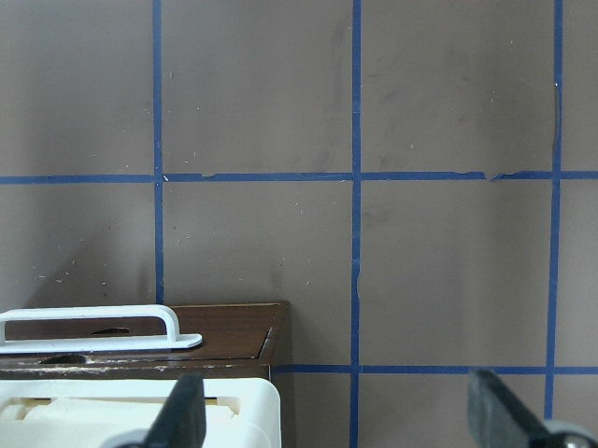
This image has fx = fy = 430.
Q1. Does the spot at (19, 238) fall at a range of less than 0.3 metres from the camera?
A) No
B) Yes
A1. A

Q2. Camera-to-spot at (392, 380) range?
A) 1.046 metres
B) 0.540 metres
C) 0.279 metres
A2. B

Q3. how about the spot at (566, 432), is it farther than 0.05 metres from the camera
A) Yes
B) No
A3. A

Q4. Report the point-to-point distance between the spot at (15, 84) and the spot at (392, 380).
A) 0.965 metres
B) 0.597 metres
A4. B

